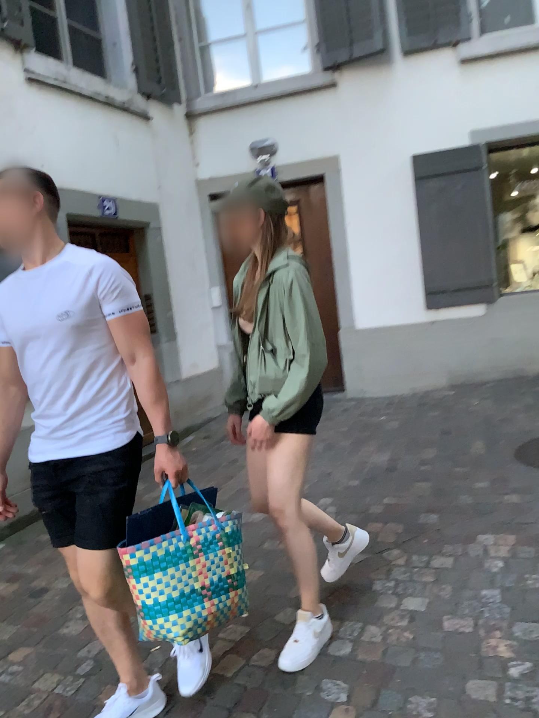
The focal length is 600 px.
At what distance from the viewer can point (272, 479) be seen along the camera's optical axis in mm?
2086

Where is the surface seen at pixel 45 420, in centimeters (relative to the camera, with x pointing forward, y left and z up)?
(181, 68, -21)

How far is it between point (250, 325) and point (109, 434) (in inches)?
25.8

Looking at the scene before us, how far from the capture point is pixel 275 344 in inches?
79.5

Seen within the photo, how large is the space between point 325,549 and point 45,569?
61.9 inches

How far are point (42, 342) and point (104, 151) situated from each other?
128 inches

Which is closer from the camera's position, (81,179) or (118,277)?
(118,277)

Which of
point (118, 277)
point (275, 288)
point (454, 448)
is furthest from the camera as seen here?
point (454, 448)

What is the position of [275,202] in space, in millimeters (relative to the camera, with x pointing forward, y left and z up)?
(2025, -23, 506)

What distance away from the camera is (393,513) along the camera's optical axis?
3.13 meters

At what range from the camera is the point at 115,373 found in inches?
70.8

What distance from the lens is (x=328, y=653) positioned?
6.90 feet

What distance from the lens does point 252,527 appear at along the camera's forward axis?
210 cm

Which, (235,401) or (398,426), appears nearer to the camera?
(235,401)

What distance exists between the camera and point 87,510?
1762 mm

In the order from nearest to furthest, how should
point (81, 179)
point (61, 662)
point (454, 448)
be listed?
point (61, 662)
point (454, 448)
point (81, 179)

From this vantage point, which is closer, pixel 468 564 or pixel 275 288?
pixel 275 288

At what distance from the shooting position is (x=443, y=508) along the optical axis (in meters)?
3.09

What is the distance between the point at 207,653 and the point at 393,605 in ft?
2.42

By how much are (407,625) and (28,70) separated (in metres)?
4.05

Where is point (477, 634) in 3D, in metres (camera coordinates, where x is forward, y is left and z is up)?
(2.08, -0.73, -0.98)

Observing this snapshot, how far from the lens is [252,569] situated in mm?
2324

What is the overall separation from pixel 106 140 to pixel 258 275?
316 centimetres
